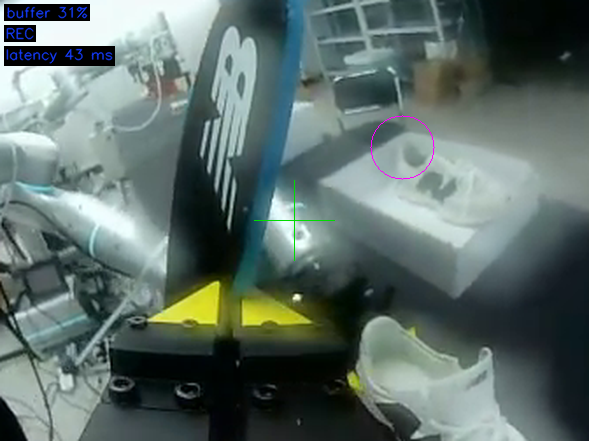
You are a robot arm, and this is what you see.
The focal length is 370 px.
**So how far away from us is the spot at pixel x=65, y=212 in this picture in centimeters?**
54 centimetres

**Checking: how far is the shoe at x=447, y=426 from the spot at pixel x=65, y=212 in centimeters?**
63 centimetres

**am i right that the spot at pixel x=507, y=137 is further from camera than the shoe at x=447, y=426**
Yes

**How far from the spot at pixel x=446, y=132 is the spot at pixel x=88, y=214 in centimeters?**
276 centimetres

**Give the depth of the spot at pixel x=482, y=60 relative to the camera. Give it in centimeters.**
303 centimetres

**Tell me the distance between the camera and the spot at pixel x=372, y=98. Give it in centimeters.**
174 centimetres

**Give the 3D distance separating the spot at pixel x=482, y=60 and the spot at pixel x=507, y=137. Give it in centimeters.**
118 centimetres

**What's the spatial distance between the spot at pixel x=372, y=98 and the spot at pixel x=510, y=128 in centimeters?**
146 centimetres

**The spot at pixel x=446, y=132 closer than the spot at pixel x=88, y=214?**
No

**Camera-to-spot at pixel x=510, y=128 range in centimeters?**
243 centimetres

